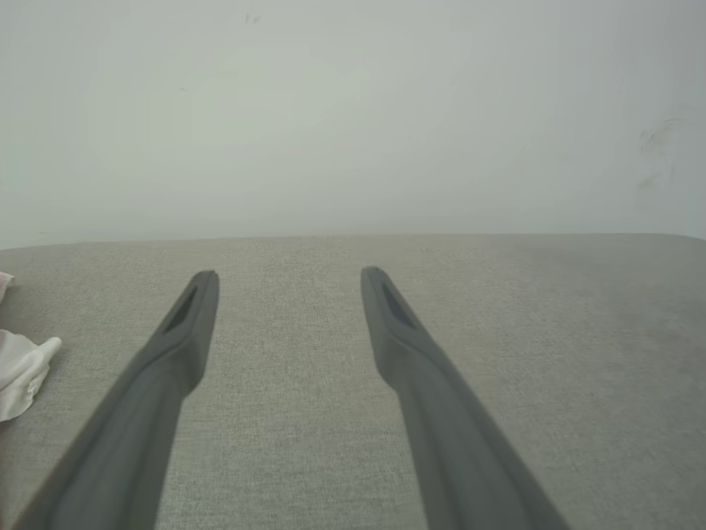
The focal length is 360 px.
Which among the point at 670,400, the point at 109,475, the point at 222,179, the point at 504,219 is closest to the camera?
the point at 109,475

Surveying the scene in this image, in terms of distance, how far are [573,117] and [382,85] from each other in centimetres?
34.4

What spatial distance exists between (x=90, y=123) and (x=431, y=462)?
24.85 inches

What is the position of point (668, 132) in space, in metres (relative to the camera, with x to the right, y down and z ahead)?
(0.580, -0.243, 0.698)

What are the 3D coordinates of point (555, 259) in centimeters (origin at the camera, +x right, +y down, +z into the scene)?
(23.5, -0.7, 44.8)

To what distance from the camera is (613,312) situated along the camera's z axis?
1.178 feet

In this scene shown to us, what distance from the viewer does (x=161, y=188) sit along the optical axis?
55.0 centimetres

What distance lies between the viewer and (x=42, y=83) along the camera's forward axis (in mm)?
438

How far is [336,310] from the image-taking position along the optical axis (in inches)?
12.56

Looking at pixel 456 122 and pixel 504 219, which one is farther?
pixel 504 219

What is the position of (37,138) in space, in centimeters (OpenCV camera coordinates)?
(-47.8, -19.3, 47.1)

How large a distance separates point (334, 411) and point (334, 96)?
467 millimetres

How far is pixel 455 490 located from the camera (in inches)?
2.23

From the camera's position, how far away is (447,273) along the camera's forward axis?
1.294 feet

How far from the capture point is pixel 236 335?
0.279m

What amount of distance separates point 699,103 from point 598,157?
8.00 inches

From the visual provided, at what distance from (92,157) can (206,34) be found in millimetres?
258

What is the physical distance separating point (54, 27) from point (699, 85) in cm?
104.2

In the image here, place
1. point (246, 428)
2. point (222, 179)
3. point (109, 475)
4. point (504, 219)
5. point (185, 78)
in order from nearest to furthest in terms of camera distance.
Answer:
1. point (109, 475)
2. point (246, 428)
3. point (185, 78)
4. point (222, 179)
5. point (504, 219)

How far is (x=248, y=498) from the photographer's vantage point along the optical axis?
184 mm

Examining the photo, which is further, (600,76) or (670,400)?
(600,76)

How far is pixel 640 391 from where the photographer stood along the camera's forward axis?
10.93 inches

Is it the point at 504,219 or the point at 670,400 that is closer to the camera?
the point at 670,400
